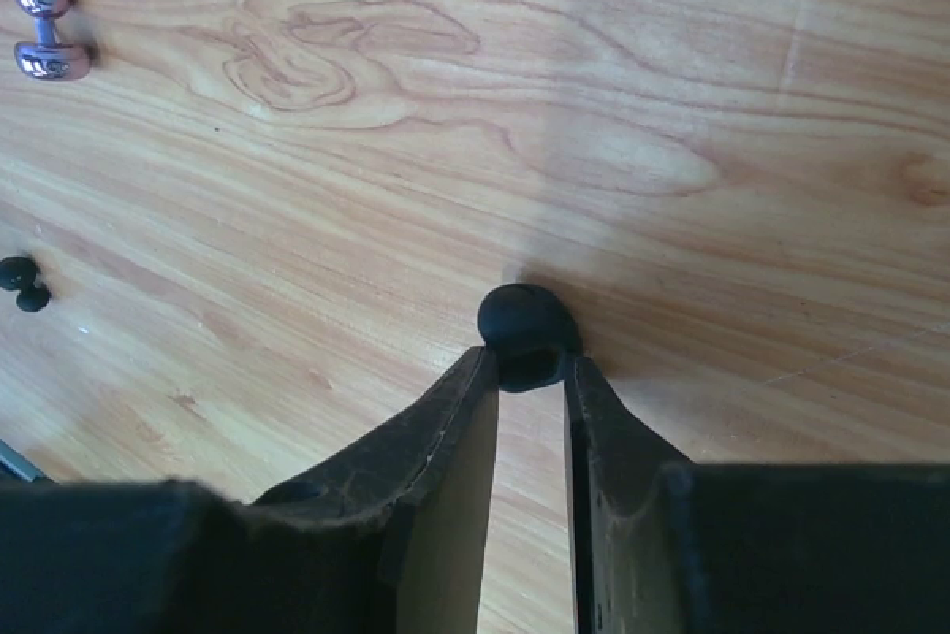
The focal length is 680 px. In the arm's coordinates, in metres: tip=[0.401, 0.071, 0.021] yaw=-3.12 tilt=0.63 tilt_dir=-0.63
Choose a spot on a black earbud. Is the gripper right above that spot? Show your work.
Black earbud: at (16, 274)
Going straight down, the gripper lands at: (529, 365)
Offset right in the picture ≈ -0.279 m
Offset up in the picture ≈ -0.053 m, ignoring height (the point only appears above the landing spot because of the viewpoint)
Picture right, in the arm's axes = (cos(yaw), sin(yaw)) = (cos(-3.12), sin(-3.12)) = (-1.000, -0.022)
Picture up, in the arm's axes = (-sin(yaw), cos(yaw)) = (0.022, -1.000)
Move = offset right * picture right + offset up * picture up = -0.279 * (-1.000, -0.022) + (-0.053) * (0.022, -1.000) = (0.278, 0.059) m
Goal = tip + move = (0.401, 0.071) + (0.278, 0.059) = (0.679, 0.130) m
Distance to move = sqrt(0.278^2 + 0.059^2) = 0.284 m
Lined up (within 0.02 m)? 0.284 >= 0.02, so no
